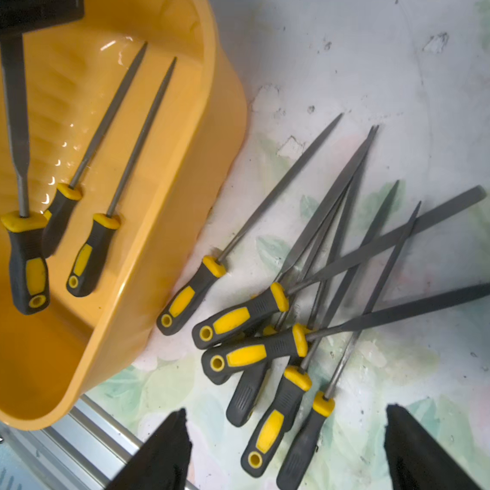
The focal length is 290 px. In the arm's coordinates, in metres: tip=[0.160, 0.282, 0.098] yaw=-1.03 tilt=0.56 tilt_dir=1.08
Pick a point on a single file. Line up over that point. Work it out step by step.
Single file: pixel (282, 186)
Spot straight below the gripper: (319, 345)
Gap right in the image ≈ -0.024 m
Gap up in the image ≈ 0.090 m
Image right, in the arm's axes = (cos(yaw), sin(yaw)) = (cos(-1.03), sin(-1.03)) = (0.515, -0.857)
Image up, in the arm's axes = (-sin(yaw), cos(yaw)) = (0.857, 0.515)
Move = gap right × image right + gap up × image up = -0.024 × (0.515, -0.857) + 0.090 × (0.857, 0.515) = (0.065, 0.067) m
Goal = tip + move = (0.160, 0.282) + (0.065, 0.067) = (0.225, 0.349) m
Length of the move = √(0.065² + 0.067²) = 0.093 m
Lined up already (within 0.02 m)? 0.093 ≥ 0.02, so no
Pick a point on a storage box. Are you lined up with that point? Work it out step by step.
Storage box: pixel (176, 189)
Spot straight below the gripper: (319, 345)
Gap right in the image ≈ -0.059 m
Gap up in the image ≈ 0.079 m
Image right, in the arm's axes = (cos(yaw), sin(yaw)) = (cos(-1.03), sin(-1.03)) = (0.515, -0.857)
Image up, in the arm's axes = (-sin(yaw), cos(yaw)) = (0.857, 0.515)
Move = gap right × image right + gap up × image up = -0.059 × (0.515, -0.857) + 0.079 × (0.857, 0.515) = (0.037, 0.091) m
Goal = tip + move = (0.160, 0.282) + (0.037, 0.091) = (0.197, 0.373) m
Length of the move = √(0.037² + 0.091²) = 0.098 m
Lined up (within 0.02 m)? 0.098 ≥ 0.02, so no
